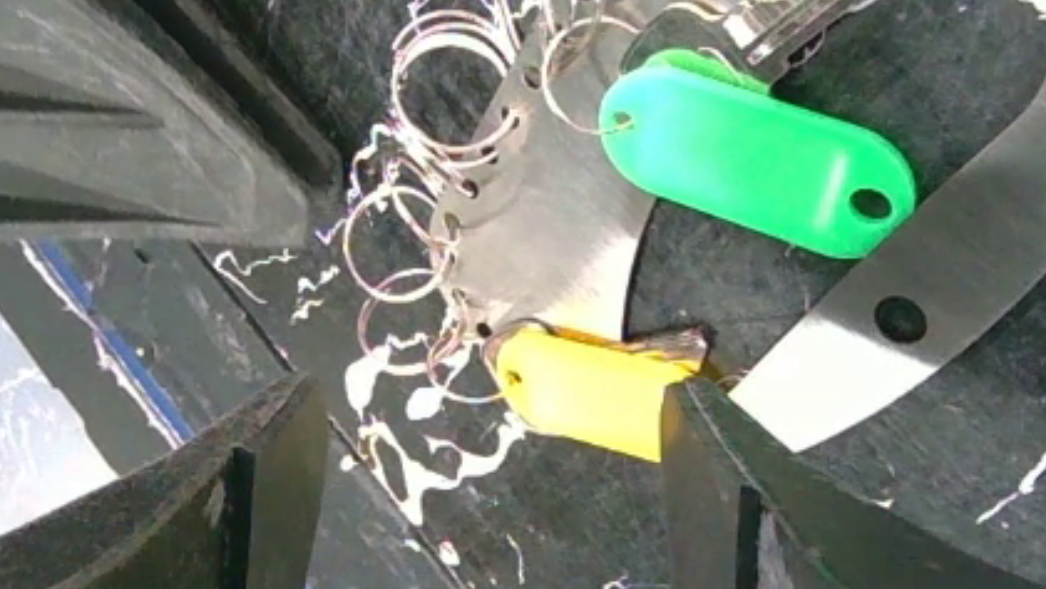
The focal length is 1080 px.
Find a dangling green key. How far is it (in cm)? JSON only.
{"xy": [721, 147], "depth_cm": 16.1}
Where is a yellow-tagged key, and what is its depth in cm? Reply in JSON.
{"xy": [582, 383], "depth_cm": 20.2}
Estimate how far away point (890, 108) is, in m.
0.15
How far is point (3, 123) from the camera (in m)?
0.20
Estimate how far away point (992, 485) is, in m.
0.17
